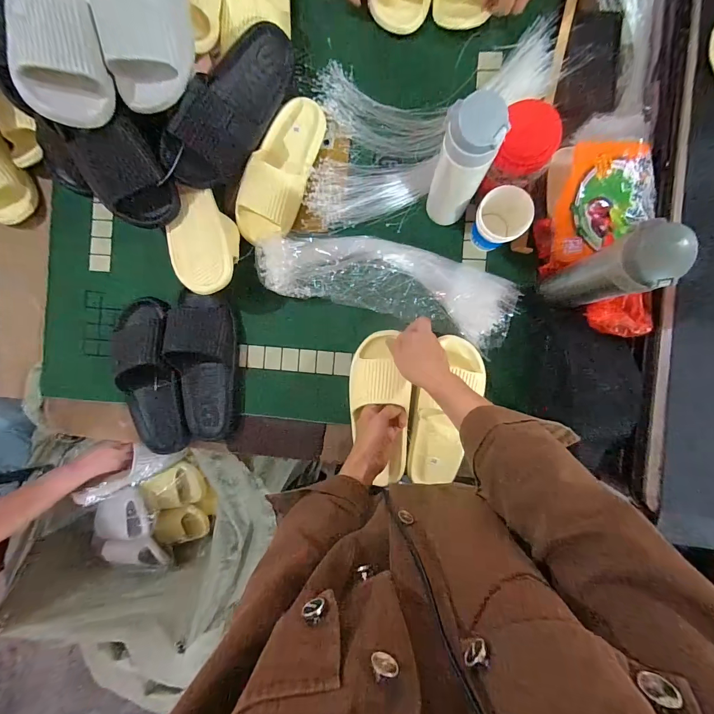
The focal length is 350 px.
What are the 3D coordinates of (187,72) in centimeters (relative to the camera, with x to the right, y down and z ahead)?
(-23.5, -39.5, 48.4)

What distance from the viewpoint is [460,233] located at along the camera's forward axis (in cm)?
58.4

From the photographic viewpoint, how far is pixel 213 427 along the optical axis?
0.60 m

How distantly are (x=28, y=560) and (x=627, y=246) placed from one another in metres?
1.21

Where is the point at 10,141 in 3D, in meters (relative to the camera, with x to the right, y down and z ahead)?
(-0.636, -0.396, 0.641)

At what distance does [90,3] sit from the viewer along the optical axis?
452mm

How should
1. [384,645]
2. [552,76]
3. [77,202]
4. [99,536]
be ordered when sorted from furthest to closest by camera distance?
[99,536], [77,202], [552,76], [384,645]

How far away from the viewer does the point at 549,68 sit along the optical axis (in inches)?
22.11

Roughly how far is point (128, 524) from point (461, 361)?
78.8 cm

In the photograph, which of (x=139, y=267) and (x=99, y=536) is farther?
(x=99, y=536)

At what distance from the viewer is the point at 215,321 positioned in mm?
595

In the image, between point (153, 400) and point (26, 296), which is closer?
point (153, 400)

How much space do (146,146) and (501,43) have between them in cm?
59.0

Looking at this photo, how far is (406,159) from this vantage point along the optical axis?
590 millimetres

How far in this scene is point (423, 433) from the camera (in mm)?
589

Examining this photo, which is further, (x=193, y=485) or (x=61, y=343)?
(x=193, y=485)

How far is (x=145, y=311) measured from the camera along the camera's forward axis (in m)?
0.59

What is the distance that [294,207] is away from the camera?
1.915ft

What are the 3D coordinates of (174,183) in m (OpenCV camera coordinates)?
(-0.286, -0.271, 0.546)

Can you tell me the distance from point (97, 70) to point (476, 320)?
0.63 m

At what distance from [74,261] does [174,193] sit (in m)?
0.27

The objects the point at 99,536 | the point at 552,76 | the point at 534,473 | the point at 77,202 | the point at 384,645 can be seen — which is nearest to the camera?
the point at 384,645

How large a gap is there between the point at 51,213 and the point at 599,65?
0.99m
